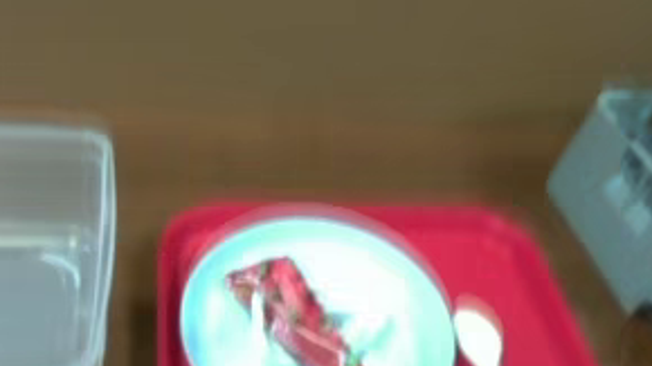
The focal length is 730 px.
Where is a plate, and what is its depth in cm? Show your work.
Location: (374, 288)
Edges: (180, 333), (453, 333)
Size in the image = 453 - 180 = 273 px
True size ~ 18.2 cm
Depth = focal length * true size / size in the image = 730 * 18.2 / 273 = 48.7 cm
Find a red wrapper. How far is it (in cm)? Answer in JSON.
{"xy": [300, 328], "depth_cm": 46.7}
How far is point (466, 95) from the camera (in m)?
0.706
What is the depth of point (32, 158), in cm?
45.8
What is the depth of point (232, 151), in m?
0.625
